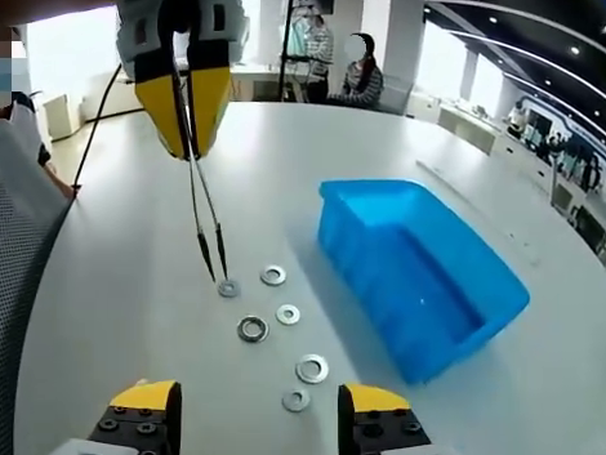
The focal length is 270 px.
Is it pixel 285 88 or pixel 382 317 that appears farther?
pixel 285 88

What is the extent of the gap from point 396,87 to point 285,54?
3.756 ft

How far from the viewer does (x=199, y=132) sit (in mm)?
121

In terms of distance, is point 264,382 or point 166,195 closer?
point 264,382

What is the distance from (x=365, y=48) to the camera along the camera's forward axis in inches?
70.69

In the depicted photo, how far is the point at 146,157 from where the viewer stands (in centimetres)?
35.9

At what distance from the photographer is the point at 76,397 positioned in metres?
0.092

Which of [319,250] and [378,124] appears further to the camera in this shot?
[378,124]

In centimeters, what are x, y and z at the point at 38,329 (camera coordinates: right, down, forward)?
(-18.9, 6.7, 11.5)

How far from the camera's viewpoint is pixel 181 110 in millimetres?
117

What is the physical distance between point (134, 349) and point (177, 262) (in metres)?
0.082

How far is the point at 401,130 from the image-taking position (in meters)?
0.719

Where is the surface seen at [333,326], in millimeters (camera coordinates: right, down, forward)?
(22, 66, 174)

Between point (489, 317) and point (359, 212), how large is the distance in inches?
6.08

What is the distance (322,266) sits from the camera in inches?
8.66

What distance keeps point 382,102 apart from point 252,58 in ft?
6.690

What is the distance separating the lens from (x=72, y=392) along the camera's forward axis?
0.094m
